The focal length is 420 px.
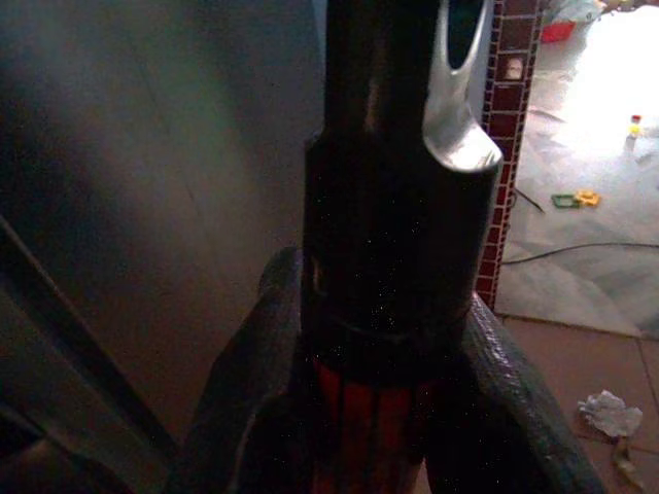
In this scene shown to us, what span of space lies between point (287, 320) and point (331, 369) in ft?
0.035

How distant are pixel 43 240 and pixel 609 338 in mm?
1020

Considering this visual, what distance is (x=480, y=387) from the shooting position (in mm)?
57

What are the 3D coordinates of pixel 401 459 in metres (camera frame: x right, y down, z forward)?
(0.011, 0.035, 0.068)

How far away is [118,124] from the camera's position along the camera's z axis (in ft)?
1.105

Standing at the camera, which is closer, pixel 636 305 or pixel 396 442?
pixel 396 442

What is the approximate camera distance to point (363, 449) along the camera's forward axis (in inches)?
2.60

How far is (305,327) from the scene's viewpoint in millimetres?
64

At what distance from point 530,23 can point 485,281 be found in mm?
524

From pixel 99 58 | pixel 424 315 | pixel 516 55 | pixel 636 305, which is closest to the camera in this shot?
pixel 424 315

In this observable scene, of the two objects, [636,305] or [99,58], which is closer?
[99,58]

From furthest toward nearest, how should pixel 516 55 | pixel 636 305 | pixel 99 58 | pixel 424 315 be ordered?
1. pixel 636 305
2. pixel 516 55
3. pixel 99 58
4. pixel 424 315

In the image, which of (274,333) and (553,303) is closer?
(274,333)

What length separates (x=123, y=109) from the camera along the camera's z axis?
13.33 inches

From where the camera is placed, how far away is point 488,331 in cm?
6.5

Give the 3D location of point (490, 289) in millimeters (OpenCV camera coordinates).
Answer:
(358, 101, 940)

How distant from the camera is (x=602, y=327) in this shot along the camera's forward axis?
2.996 feet

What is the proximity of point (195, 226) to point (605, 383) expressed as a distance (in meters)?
0.834

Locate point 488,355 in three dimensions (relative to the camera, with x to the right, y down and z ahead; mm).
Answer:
(23, 16, 61)

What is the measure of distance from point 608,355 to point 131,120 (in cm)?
96.1

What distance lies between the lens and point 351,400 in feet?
0.204

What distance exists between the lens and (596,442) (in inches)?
29.01

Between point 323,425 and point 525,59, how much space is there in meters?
0.701
